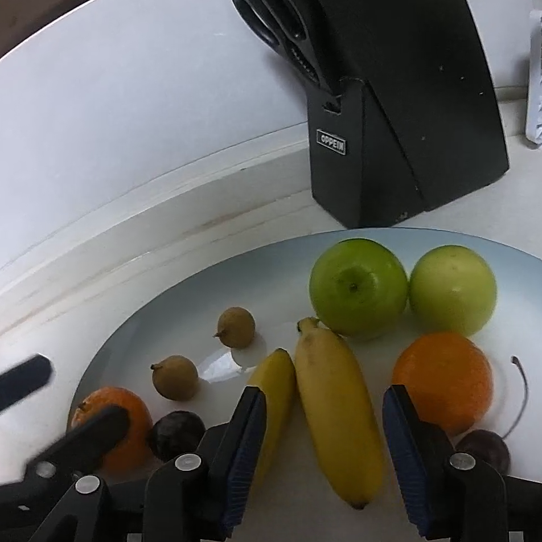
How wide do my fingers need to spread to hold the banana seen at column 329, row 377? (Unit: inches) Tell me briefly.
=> 1.1 in or so.
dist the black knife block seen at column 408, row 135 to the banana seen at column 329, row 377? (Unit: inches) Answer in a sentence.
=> It's about 6.6 in.
